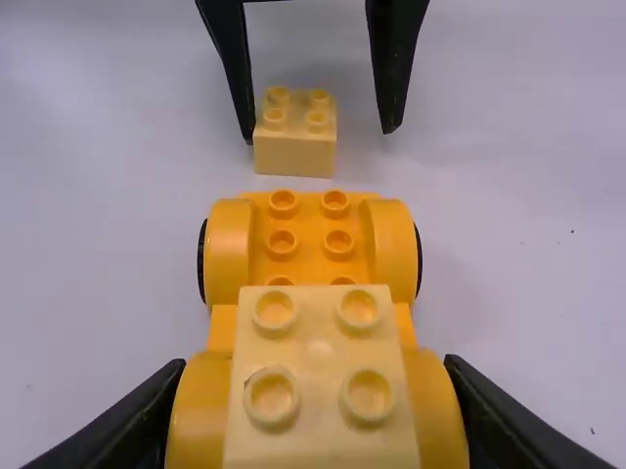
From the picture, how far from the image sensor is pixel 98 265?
0.425 feet

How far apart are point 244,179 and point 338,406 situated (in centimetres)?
11.3

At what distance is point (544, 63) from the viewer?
0.236m

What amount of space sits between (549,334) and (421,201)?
65mm

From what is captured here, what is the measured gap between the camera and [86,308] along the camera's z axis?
0.392ft

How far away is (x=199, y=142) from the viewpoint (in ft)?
0.568

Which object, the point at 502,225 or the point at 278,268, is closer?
the point at 278,268

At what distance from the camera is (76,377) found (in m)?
0.106

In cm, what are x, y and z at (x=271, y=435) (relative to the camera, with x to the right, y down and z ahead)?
(-0.7, 3.2, 6.2)

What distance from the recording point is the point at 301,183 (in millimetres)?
159

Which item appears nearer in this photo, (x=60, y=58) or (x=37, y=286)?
(x=37, y=286)

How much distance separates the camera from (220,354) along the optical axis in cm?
8.6

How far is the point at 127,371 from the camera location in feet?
0.353

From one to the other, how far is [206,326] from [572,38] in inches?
11.97

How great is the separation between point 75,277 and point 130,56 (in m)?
0.154

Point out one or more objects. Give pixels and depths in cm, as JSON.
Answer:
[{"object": "pale block", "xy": [320, 341], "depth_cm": 7.3}]

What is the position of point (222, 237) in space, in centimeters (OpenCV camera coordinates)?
(-2.4, 0.0, 9.9)
